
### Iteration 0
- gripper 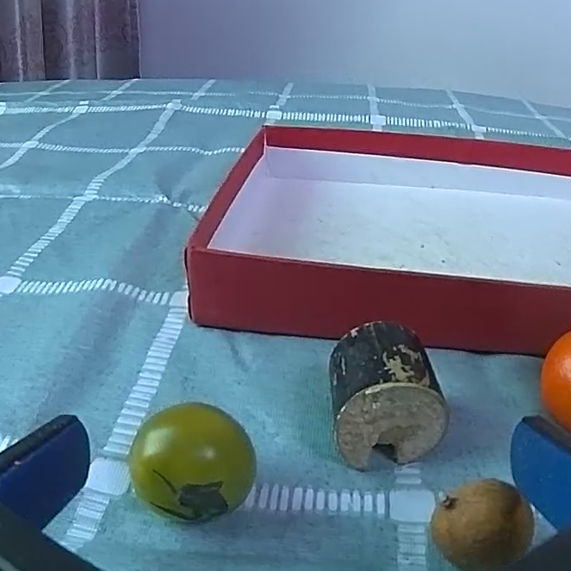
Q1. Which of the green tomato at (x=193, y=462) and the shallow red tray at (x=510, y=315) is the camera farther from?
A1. the shallow red tray

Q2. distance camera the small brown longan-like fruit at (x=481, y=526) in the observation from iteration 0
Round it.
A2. 0.14 meters


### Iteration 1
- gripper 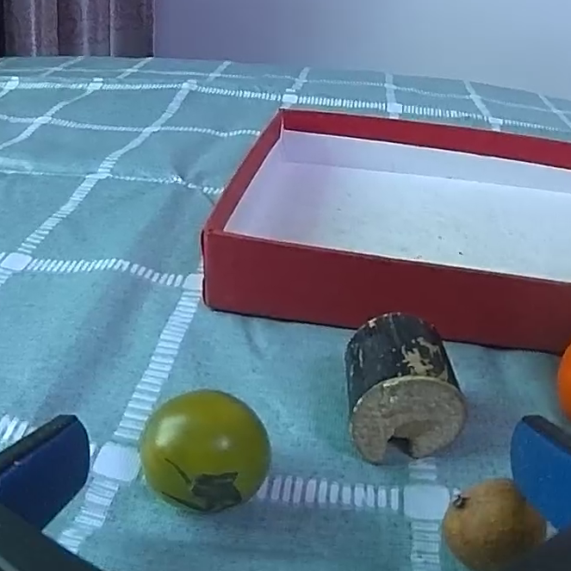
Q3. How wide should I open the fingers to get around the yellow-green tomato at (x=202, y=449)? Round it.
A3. 0.03 meters

